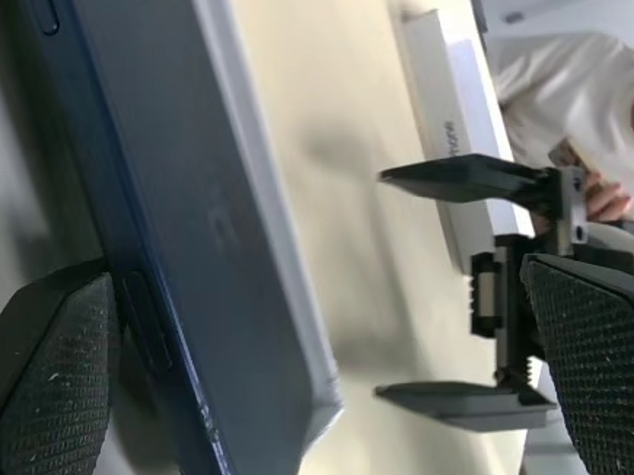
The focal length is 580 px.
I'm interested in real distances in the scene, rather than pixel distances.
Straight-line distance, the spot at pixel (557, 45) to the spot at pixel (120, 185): 1.063 meters.
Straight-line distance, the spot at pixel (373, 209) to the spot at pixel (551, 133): 0.812 meters.
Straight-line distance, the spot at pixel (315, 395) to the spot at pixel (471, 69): 0.368 meters.
